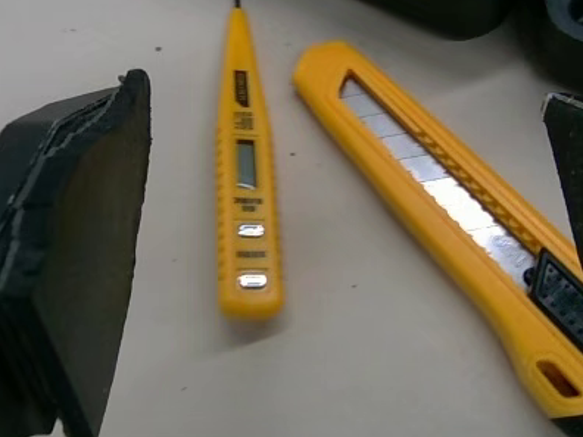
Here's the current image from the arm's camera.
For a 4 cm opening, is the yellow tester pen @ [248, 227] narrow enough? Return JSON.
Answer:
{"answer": true}
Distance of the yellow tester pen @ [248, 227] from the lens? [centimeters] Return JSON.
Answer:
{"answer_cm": 17.5}
